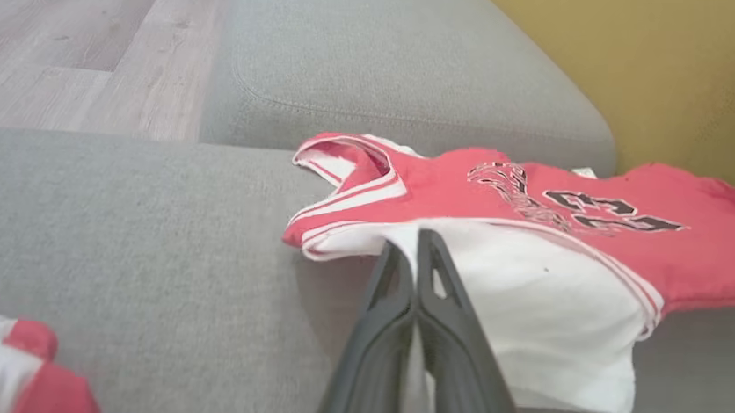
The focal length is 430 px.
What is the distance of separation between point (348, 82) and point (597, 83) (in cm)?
46.2

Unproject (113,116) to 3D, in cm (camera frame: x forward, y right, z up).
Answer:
(92.0, -51.4, 18.4)

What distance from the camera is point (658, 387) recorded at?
0.220 m

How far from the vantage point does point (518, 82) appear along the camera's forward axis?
22.77 inches

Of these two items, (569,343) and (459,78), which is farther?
(459,78)

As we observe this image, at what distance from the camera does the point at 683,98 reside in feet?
1.792

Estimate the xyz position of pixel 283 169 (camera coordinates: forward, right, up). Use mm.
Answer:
(323, -61, 27)

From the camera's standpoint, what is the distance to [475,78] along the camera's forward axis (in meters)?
0.556

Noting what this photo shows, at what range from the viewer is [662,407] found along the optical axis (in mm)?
212

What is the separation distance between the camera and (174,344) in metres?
0.201

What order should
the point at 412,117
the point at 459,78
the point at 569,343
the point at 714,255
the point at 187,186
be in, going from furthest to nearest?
the point at 459,78, the point at 412,117, the point at 187,186, the point at 714,255, the point at 569,343

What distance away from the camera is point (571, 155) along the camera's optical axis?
1.830ft

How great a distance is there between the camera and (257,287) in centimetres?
23.1

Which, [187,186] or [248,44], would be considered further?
[248,44]

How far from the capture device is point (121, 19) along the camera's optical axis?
1242mm

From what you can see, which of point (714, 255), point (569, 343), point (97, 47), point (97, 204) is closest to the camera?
point (569, 343)

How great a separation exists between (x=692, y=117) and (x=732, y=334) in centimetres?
40.1

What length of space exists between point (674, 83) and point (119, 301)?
2.231ft

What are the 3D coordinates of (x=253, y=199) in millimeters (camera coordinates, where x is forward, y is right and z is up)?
(289, -73, 5)

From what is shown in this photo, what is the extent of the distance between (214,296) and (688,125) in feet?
2.068

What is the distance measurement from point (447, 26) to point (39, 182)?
1.839ft

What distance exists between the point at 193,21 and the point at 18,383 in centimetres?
138.8

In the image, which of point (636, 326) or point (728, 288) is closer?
point (636, 326)
